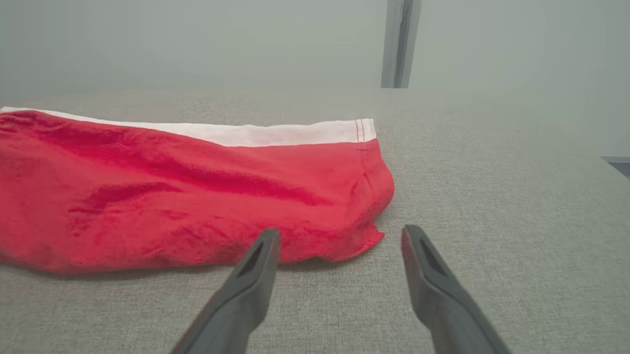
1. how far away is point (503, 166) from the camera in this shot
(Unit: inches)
9.8
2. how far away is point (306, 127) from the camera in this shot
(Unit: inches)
10.4
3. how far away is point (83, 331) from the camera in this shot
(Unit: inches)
6.0
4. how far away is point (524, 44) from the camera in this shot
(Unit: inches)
25.5
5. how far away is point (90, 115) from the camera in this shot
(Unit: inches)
14.0
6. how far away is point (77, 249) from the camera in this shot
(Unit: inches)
6.6
